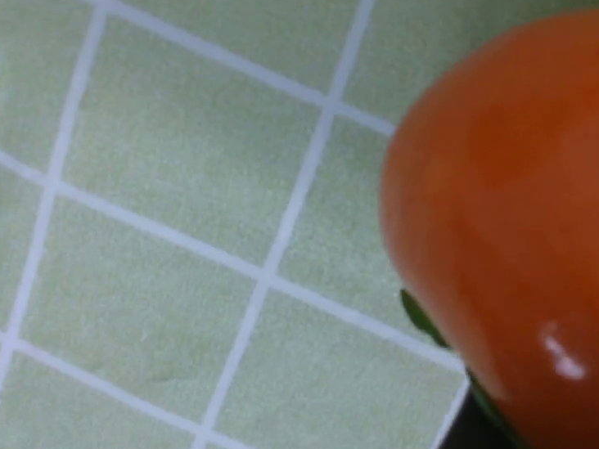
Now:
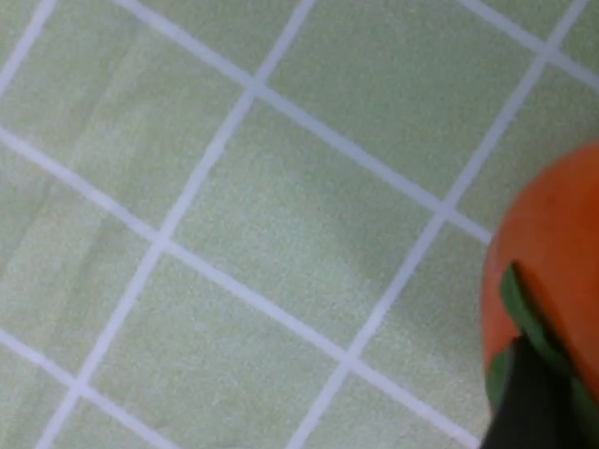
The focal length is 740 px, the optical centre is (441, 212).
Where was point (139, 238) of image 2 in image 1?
[31, 184]
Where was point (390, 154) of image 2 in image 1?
[260, 51]
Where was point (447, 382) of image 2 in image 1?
[369, 283]
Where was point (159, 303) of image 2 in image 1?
[66, 248]
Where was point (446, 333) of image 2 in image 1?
[358, 233]
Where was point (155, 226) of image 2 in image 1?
[43, 170]
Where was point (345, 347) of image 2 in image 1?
[261, 265]
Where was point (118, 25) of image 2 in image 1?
out of view
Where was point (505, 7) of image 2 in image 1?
out of view
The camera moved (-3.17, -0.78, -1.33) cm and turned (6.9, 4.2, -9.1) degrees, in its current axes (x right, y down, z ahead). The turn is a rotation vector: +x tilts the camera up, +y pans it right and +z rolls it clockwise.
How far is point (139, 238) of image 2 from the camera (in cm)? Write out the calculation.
Match in image 1: (31, 184)
Lens distortion: small
Corrected for the turn = (31, 184) rotated by (-6.9, -4.2, 9.1) degrees = (-39, 202)
Shift in x = -39 − 139 = -178 px
Pixels from centre = -39 − 441 = -480 px
Depth = (focal length × move right − pixels from centre × move ahead) / shift = (740 × (-3.17) − (-480) × (-1.33)) / (-178) = (-2345.8 − 638.4) / (-178) = -2984.2 / (-178) = 16.8 cm
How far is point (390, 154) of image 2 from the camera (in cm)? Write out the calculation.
Match in image 1: (260, 51)
Lens distortion: small
Corrected for the turn = (260, 51) rotated by (-6.9, -4.2, 9.1) degrees = (227, 109)
Shift in x = 227 − 390 = -163 px
Pixels from centre = 227 − 441 = -214 px
Depth = (focal length × move right − pixels from centre × move ahead) / shift = (740 × (-3.17) − (-214) × (-1.33)) / (-163) = (-2345.8 − 284.62) / (-163) = -2630.42 / (-163) = 16.1 cm
